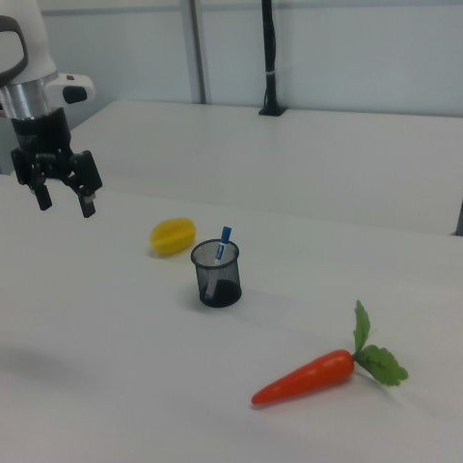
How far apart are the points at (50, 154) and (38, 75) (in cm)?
12.1
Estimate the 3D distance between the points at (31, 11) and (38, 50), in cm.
4.9
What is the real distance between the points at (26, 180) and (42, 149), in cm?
11.0
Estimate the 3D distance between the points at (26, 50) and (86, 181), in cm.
19.4
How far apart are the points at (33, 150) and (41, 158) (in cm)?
3.9
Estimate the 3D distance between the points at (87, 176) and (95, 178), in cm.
1.9
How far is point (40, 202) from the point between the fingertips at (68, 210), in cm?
4.7
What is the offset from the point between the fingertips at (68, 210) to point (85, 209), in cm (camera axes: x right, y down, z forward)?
3.4, 0.0, -3.9
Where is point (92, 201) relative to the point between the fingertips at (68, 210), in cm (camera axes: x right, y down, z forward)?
4.5, -1.3, -4.0
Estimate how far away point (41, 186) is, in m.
0.928
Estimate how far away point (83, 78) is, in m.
0.827
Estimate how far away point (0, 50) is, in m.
0.705
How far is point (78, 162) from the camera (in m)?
0.831
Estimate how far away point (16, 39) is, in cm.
72.5
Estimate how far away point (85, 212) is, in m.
0.883
